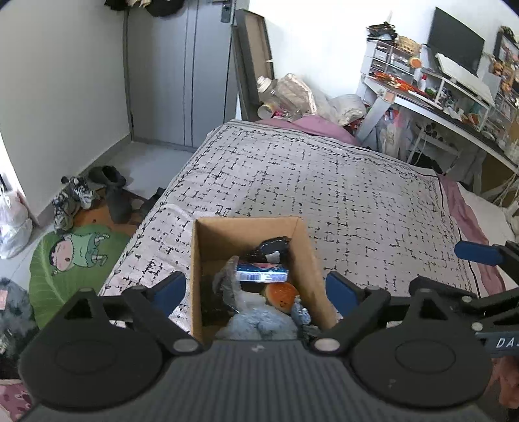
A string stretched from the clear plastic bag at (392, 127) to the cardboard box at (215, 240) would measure 103.2 centimetres.
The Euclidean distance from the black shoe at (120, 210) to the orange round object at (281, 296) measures 96.4 centimetres.
